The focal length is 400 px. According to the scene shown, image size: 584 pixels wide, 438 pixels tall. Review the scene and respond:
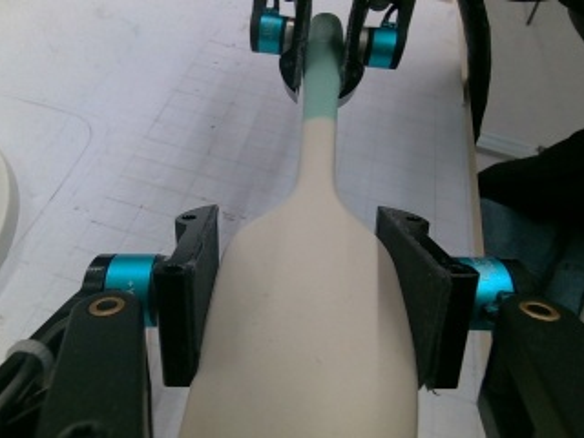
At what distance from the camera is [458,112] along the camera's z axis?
35.8cm

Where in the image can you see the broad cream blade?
(311,309)

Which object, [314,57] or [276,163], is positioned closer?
[314,57]

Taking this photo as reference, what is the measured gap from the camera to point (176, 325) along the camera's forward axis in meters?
0.074

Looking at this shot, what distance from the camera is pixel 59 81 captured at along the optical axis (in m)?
0.301

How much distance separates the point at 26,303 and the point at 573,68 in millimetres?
2125

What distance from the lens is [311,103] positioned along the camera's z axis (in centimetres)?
14.4

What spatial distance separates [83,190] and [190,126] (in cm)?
9.2

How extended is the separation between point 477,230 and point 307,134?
0.210 metres

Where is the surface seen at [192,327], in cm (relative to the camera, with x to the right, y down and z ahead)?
(-1.9, 2.1, 7.4)

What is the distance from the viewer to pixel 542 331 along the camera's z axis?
0.218 feet

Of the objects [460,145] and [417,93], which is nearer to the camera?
[460,145]

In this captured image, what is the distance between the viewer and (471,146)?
1.111 ft

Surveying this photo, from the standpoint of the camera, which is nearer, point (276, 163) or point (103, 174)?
point (103, 174)

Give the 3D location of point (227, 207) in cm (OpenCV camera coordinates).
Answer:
(-4.3, -0.8, 25.8)

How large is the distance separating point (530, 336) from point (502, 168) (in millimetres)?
408

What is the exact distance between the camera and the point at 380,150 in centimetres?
31.3

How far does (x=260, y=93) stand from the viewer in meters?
0.329
